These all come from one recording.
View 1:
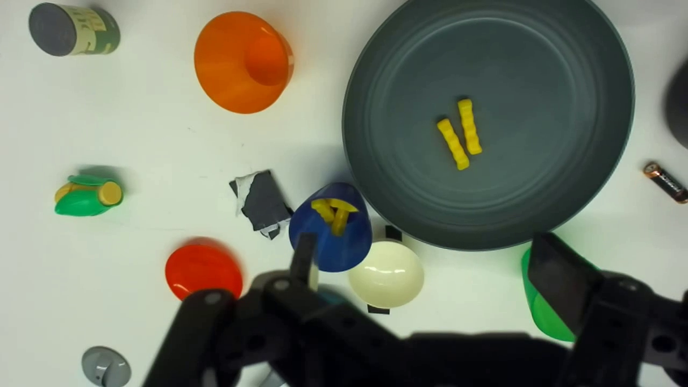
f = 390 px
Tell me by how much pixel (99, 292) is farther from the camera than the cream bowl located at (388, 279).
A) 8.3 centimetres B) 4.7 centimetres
A

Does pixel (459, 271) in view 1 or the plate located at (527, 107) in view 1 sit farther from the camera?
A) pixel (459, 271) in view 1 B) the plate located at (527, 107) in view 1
A

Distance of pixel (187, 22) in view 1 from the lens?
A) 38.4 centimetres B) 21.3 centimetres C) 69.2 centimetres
A

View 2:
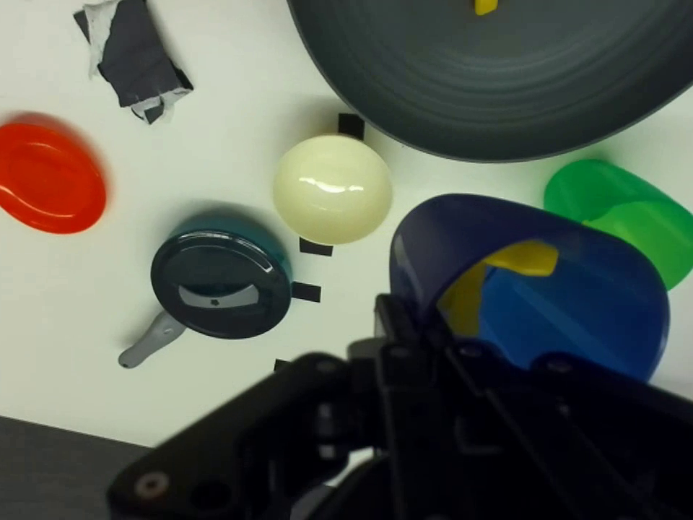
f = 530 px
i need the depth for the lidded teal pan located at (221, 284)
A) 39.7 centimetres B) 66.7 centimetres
A

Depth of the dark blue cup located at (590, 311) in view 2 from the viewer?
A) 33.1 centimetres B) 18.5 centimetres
B

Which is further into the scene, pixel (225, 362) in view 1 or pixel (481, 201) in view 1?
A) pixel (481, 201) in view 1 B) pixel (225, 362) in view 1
A

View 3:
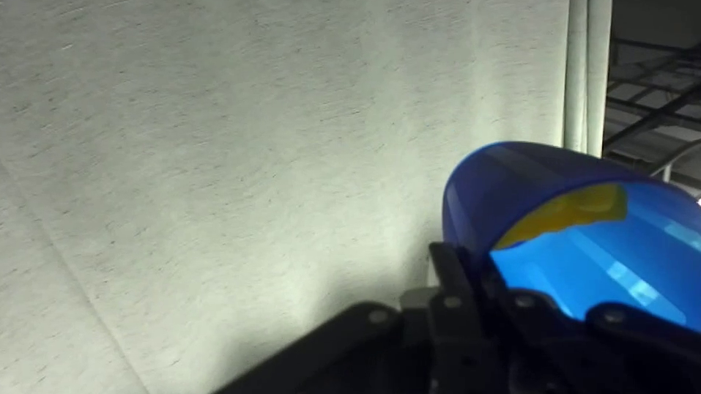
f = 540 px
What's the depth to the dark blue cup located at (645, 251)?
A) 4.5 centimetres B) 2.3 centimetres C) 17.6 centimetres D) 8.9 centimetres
C

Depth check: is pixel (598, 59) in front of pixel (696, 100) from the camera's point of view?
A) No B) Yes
B

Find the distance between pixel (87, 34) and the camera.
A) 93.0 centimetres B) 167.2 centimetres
A

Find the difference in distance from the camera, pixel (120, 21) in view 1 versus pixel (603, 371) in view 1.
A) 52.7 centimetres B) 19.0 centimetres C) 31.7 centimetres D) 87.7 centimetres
C

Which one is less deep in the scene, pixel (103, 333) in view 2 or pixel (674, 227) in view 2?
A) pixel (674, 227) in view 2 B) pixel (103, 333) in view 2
A

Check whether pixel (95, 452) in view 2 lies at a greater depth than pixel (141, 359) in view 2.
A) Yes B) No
A

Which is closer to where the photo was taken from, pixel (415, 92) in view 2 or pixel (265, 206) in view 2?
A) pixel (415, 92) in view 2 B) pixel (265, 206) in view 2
A

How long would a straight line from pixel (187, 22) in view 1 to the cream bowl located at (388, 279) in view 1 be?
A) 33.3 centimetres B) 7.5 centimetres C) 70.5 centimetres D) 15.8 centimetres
A

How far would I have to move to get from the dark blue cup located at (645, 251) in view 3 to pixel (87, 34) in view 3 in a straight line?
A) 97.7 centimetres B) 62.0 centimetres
A

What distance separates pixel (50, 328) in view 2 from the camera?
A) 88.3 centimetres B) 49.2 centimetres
B

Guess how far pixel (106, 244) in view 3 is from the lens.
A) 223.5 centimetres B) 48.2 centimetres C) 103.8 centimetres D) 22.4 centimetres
C

